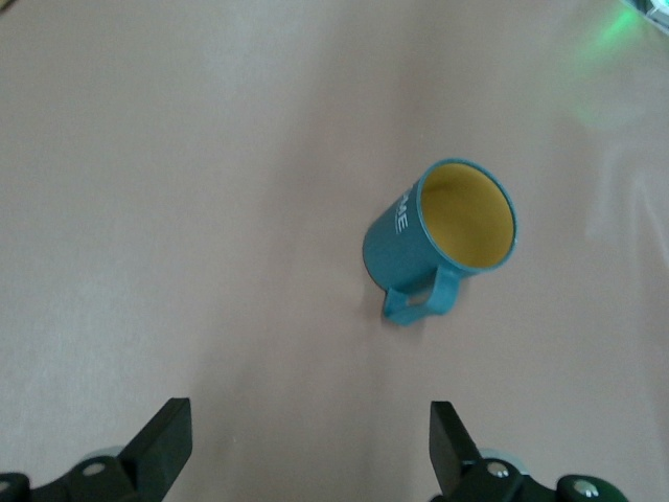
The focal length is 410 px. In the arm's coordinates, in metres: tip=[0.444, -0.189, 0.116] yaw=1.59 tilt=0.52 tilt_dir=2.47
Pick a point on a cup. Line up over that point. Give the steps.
Cup: pixel (450, 229)
Spot straight below the gripper: (262, 398)
Error right in the picture ≈ 0.137 m
Error up in the picture ≈ 0.124 m
Picture right, in the arm's axes = (cos(yaw), sin(yaw)) = (cos(1.59), sin(1.59)) = (-0.019, 1.000)
Picture up, in the arm's axes = (-sin(yaw), cos(yaw)) = (-1.000, -0.019)
Move = error right × picture right + error up × picture up = 0.137 × (-0.019, 1.000) + 0.124 × (-1.000, -0.019) = (-0.127, 0.135) m
New position = tip + move = (0.444, -0.189) + (-0.127, 0.135) = (0.317, -0.054) m
Length of the move = √((-0.127)² + 0.135²) = 0.185 m
Lined up before moving (within 0.02 m)? 0.185 ≥ 0.02, so no
